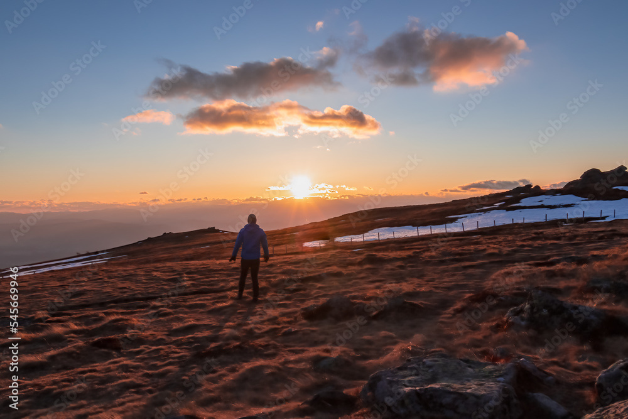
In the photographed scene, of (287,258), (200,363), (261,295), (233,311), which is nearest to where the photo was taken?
(200,363)

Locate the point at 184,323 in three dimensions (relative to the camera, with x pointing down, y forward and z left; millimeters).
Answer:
(3373, 10820, 3849)

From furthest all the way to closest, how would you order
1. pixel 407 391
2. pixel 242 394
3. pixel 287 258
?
pixel 287 258 > pixel 242 394 > pixel 407 391

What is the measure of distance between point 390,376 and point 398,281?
9.67 m

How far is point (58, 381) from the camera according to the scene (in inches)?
267

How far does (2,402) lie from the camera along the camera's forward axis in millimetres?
5988

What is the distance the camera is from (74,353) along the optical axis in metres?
8.33

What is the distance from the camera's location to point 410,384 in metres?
4.98

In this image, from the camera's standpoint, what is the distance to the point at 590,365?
6070 mm

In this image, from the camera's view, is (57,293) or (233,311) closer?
(233,311)

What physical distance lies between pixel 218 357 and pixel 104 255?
6719cm

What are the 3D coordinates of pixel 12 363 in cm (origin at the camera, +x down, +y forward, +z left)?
(325, 770, 638)

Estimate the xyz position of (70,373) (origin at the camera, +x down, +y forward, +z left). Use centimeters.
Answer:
(323, 720, 480)

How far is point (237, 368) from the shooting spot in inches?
284

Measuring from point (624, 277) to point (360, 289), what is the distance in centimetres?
776

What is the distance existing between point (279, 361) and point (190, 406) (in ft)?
7.19

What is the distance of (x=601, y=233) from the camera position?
2633cm

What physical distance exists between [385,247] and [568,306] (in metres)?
24.9

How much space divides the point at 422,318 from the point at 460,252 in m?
12.9

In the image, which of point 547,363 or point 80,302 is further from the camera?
point 80,302

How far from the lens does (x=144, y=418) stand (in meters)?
5.37

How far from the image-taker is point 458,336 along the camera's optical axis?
26.4 feet

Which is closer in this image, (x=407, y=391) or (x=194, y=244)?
(x=407, y=391)
